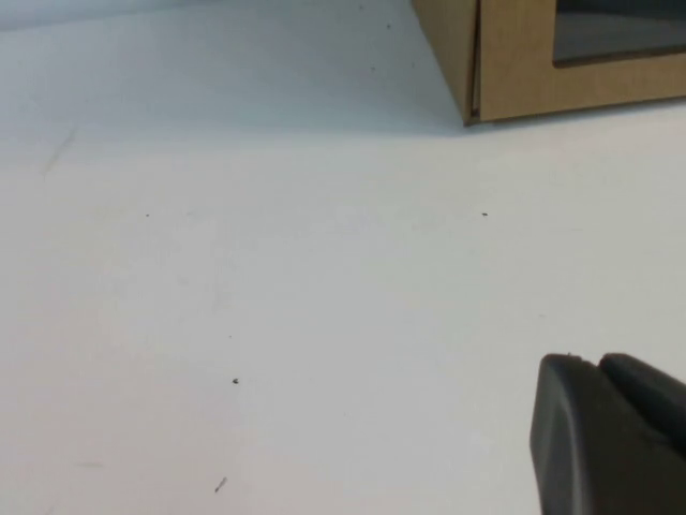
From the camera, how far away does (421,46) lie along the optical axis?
0.534 m

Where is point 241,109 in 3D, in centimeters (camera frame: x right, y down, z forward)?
(-7.0, -11.6, 48.2)

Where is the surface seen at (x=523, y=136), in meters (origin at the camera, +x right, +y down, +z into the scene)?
(0.120, -0.083, 0.417)

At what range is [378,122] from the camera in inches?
17.66

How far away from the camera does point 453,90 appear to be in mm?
458

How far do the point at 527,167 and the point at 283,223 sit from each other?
15.0 cm

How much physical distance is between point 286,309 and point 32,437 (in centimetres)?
12.3

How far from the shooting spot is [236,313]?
1.048ft

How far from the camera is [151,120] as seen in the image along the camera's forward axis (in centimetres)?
48.2

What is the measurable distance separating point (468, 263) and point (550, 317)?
0.167 ft

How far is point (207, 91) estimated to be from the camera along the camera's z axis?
0.509 m

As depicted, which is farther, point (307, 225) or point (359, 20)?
point (359, 20)

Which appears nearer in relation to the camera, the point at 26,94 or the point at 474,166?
the point at 474,166

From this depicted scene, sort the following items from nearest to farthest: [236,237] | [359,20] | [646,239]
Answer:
[646,239] → [236,237] → [359,20]

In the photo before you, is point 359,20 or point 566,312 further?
point 359,20

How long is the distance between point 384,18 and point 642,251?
0.357 metres

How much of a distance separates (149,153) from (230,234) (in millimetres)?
118

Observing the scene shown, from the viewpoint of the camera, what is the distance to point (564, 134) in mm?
413

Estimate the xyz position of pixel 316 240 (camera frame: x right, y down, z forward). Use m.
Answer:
(-0.011, -0.014, 0.356)

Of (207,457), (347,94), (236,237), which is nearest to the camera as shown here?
(207,457)

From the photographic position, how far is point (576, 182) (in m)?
0.374

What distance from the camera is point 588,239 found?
13.23 inches

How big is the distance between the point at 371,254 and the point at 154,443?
0.144 metres
